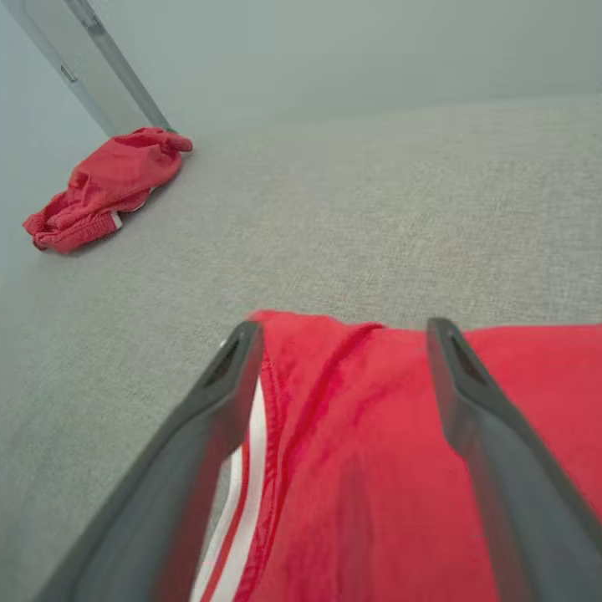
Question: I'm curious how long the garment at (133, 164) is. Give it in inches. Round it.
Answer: 7 in

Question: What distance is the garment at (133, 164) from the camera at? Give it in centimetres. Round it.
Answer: 43 cm

